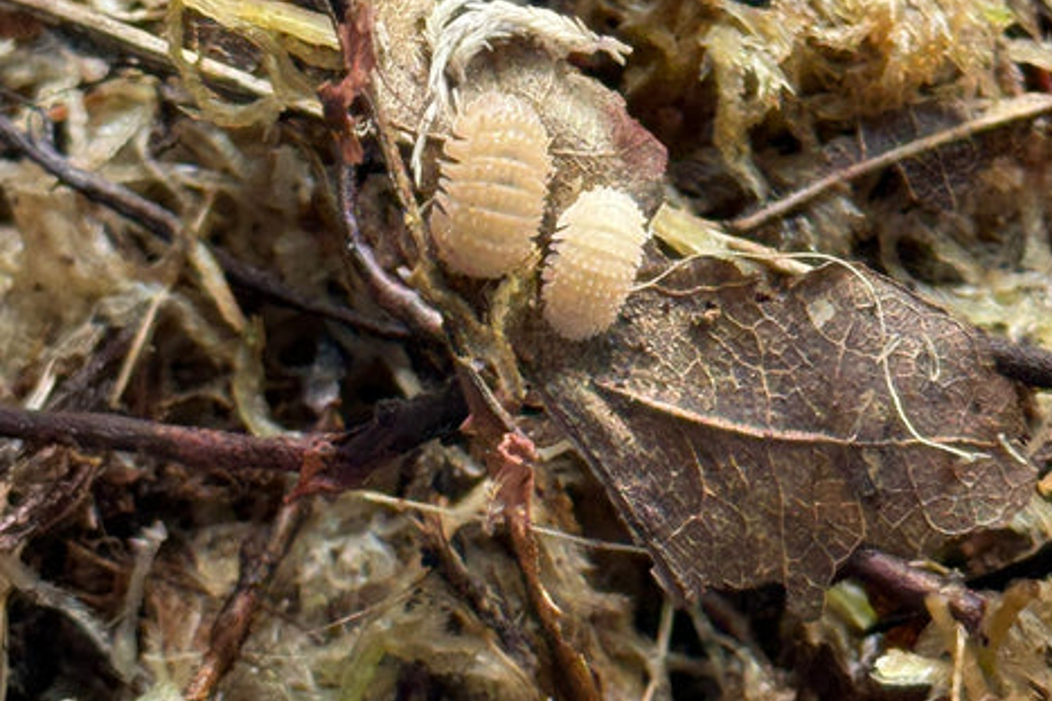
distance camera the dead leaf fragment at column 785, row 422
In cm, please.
10.8 cm

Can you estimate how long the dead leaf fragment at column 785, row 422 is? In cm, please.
2.3 cm

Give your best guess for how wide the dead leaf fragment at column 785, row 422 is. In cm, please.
1.5 cm

